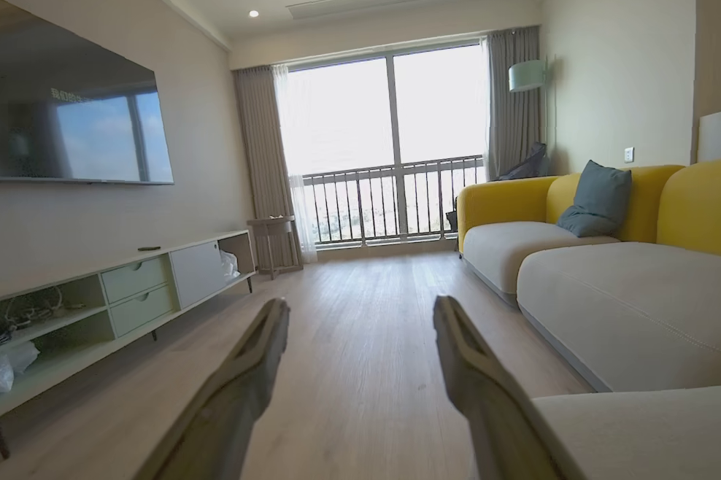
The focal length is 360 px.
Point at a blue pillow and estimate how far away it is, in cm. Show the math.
Position in the image: (595, 198)
Edges: (582, 237), (617, 169)
Span in pixels = √((617 - 582)² + (237 - 169)²) = 76 px
Physical span ≈ 32.4 cm
Depth = focal length · physical span / span in pixels = 360 · 32.4 / 76 = 153.5 cm
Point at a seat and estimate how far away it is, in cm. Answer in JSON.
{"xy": [687, 446], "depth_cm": 36.4}
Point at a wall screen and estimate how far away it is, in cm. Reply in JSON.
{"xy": [52, 104], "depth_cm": 155.0}
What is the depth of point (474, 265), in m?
2.24
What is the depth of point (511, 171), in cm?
305.0
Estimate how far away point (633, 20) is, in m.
1.86
